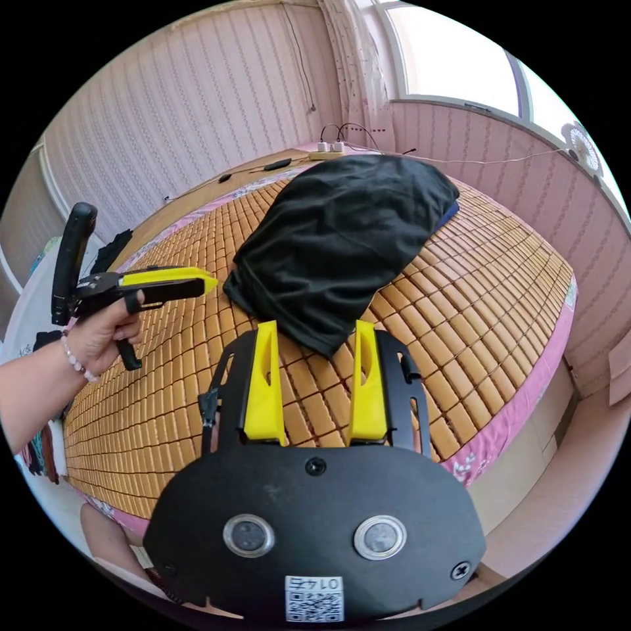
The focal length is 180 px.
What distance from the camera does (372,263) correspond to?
202 mm

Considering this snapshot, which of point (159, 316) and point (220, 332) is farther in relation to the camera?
point (159, 316)

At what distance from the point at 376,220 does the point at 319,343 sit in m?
0.163

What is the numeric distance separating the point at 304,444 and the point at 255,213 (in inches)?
19.84

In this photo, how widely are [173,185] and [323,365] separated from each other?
184.4 cm

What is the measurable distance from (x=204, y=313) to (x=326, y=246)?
206mm

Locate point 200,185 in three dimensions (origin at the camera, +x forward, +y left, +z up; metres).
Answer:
(0.994, 0.861, 1.018)

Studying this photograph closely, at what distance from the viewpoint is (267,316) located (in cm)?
21.6

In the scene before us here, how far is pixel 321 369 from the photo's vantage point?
18.3cm

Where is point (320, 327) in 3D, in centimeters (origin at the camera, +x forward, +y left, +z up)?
(18.9, -0.5, -0.5)

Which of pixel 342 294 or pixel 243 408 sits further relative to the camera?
pixel 342 294

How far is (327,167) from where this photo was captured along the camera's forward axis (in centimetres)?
21.6

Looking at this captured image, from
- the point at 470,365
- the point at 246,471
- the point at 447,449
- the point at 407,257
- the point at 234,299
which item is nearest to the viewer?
the point at 246,471

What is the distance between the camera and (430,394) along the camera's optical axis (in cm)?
15.0

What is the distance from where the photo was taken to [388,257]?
0.202 meters

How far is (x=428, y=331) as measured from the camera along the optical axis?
182 mm

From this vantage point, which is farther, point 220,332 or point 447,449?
point 220,332

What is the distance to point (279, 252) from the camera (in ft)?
0.706

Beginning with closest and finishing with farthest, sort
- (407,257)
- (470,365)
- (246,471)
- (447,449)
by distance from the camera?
(246,471) < (447,449) < (470,365) < (407,257)

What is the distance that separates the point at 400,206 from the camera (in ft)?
0.660

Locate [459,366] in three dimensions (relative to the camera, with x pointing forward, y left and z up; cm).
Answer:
(15.4, -15.0, -4.6)

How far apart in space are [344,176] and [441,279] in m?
0.193

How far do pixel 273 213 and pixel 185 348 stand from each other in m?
0.230
